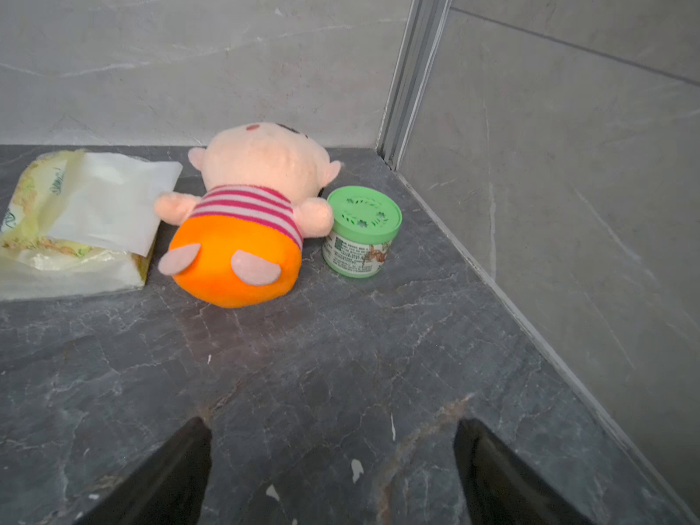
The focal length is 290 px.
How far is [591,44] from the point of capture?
268mm

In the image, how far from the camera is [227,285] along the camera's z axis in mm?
180

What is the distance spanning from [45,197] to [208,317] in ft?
0.470

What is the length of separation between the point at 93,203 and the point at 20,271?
6.0cm

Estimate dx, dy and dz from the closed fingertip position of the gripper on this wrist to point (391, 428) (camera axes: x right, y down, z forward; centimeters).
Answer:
(3.0, 4.9, 9.4)

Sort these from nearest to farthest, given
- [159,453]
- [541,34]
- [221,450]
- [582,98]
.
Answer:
[159,453] → [221,450] → [582,98] → [541,34]

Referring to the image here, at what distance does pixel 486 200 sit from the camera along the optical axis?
1.235ft

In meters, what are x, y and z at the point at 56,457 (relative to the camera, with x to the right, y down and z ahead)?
(-0.151, 0.094, 0.145)

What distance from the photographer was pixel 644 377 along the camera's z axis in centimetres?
25.3

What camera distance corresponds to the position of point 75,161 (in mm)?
229

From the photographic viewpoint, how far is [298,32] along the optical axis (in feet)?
1.219

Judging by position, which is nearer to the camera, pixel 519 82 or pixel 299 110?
pixel 519 82

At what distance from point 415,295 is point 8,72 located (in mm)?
469

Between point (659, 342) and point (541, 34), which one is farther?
point (541, 34)

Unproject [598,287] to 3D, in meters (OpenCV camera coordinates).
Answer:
(0.229, 0.022, 0.281)

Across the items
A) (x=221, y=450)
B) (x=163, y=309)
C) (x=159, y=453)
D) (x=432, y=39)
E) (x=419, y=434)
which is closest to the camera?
(x=159, y=453)

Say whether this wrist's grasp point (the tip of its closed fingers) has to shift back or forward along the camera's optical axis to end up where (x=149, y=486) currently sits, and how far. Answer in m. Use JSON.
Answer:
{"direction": "back", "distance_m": 0.025}

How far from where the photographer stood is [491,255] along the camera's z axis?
381mm

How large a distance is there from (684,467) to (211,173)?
1.366 ft

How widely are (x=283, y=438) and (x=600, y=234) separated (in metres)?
0.311

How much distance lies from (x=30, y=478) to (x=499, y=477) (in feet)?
0.688

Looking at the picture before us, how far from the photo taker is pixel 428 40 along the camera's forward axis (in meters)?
0.413

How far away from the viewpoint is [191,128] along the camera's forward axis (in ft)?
1.263

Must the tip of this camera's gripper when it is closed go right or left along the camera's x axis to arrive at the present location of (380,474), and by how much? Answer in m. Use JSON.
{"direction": "right", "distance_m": 0.020}

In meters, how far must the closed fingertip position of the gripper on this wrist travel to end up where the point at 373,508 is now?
0.099

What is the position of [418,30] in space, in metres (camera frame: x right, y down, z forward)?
(0.094, -0.301, 0.414)
